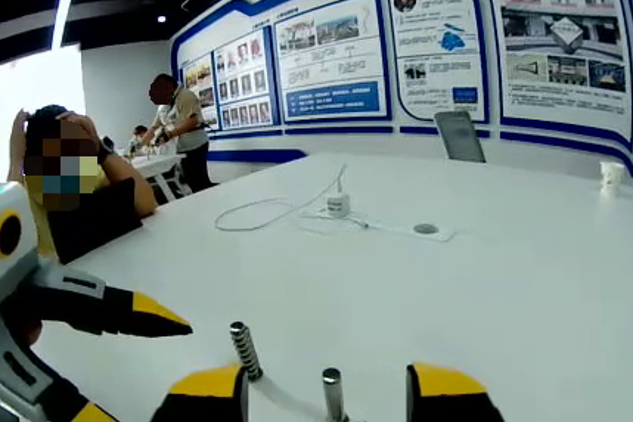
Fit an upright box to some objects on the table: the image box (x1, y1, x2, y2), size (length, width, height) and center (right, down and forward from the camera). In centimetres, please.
1. metal spring: [230, 322, 263, 382], [1.6, 0.7, 5.6], [-5.6, 11.5, 22.5] cm

